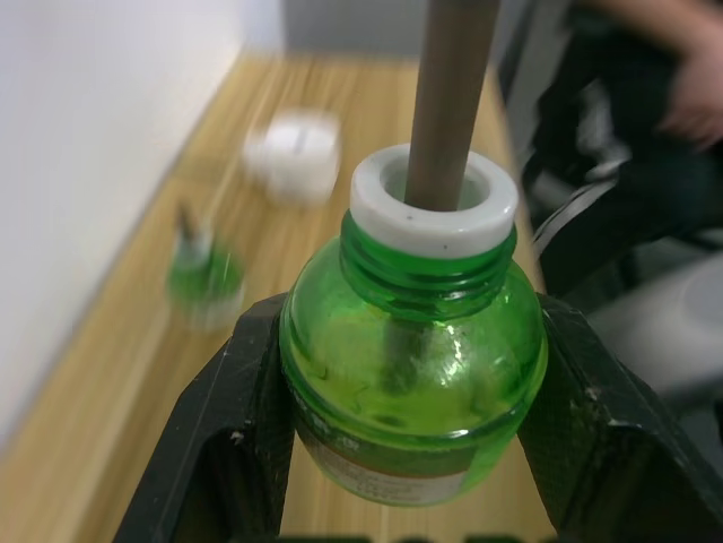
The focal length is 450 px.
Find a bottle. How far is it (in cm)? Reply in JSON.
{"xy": [412, 339], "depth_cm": 6.2}
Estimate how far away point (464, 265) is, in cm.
5.8
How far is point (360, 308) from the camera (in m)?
0.064
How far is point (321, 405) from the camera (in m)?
0.066
